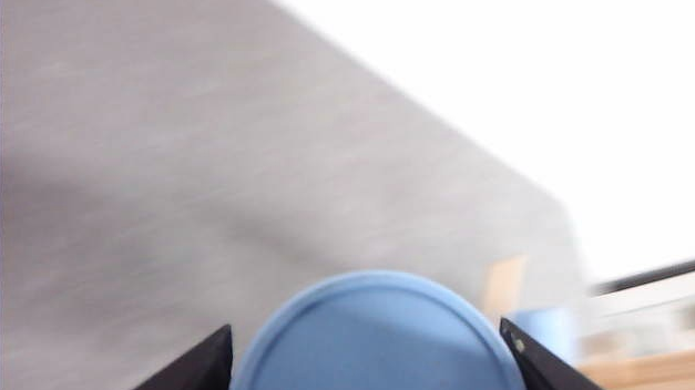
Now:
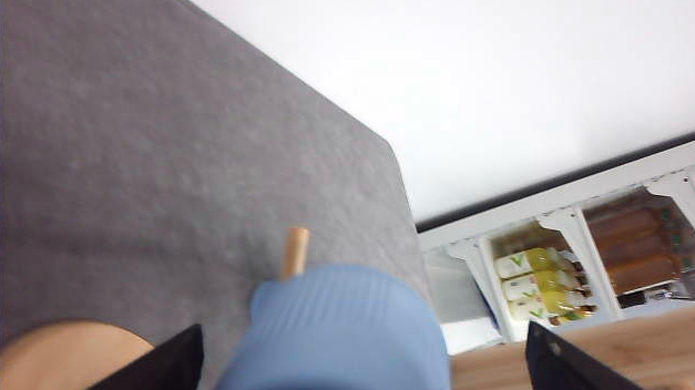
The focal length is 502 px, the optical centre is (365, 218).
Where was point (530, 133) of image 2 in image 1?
out of view
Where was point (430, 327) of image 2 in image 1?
moved
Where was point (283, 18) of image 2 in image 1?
[467, 93]
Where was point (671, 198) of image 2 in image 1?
out of view
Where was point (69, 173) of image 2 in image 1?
[321, 219]
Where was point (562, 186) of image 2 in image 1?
out of view
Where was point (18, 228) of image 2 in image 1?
[294, 255]
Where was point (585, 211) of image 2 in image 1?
out of view
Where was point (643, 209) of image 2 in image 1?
out of view
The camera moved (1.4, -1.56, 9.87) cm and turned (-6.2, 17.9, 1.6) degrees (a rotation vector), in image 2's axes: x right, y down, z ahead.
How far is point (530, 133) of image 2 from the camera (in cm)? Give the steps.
Match in image 1: out of view, so can't triangulate
Estimated depth: about 112.8 cm
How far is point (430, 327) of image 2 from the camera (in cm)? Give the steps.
Match in image 1: it moved, so can't triangulate
Estimated depth: about 12.4 cm
